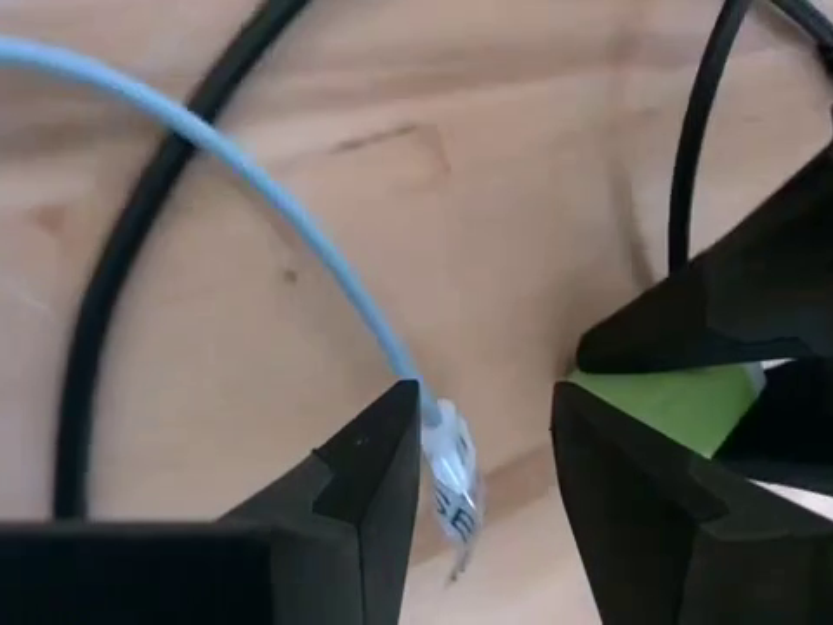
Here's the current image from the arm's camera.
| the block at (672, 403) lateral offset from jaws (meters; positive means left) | -0.046 |
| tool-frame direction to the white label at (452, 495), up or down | down |
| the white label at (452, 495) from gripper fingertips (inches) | 1.4 |
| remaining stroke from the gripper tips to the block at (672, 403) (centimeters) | 2.1 |
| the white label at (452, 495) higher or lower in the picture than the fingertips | lower |
